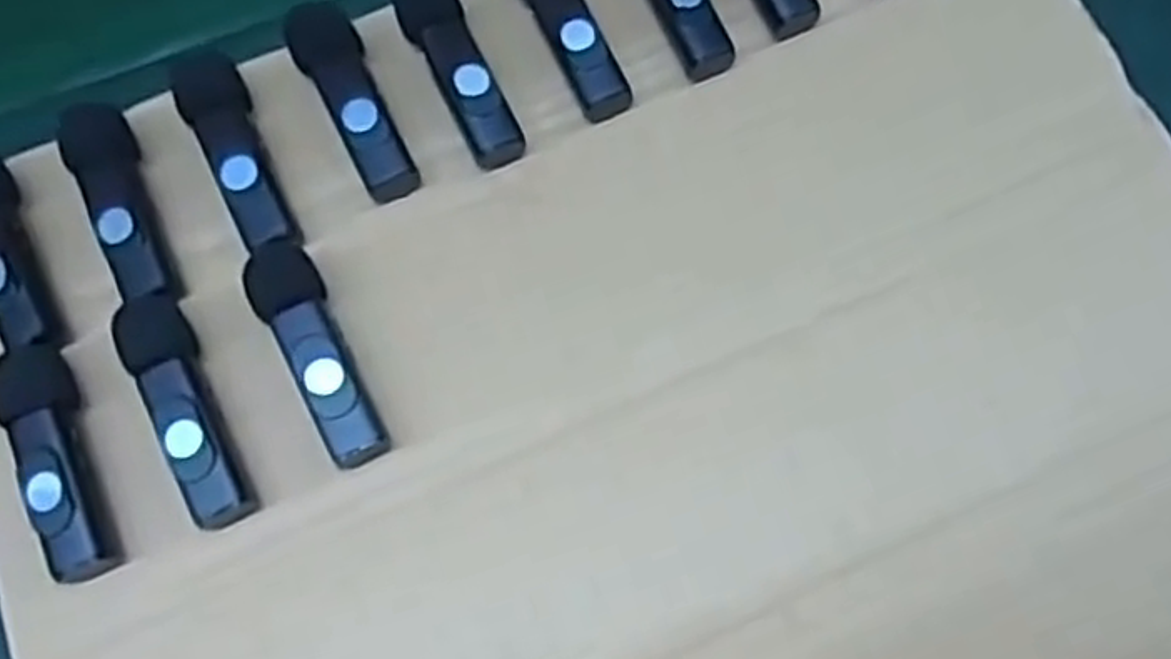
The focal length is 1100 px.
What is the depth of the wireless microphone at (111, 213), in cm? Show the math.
Opposite edges: (86, 103), (147, 297)
Actual size across the view ≈ 5.7 cm
Apparent size = √((147 - 86)² + (297 - 103)²) = 203 px
Depth = focal length · actual size / apparent size = 1100 · 5.7 / 203 = 30.9 cm
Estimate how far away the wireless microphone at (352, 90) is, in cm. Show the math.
Opposite edges: (303, 4), (401, 198)
Actual size across the view ≈ 6.4 cm
Apparent size = √((401 - 303)² + (198 - 4)²) = 217 px
Depth = focal length · actual size / apparent size = 1100 · 6.4 / 217 = 32.4 cm
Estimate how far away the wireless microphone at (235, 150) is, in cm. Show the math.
Opposite edges: (191, 53), (285, 242)
Actual size across the view ≈ 6.1 cm
Apparent size = √((285 - 191)² + (242 - 53)²) = 211 px
Depth = focal length · actual size / apparent size = 1100 · 6.1 / 211 = 31.8 cm
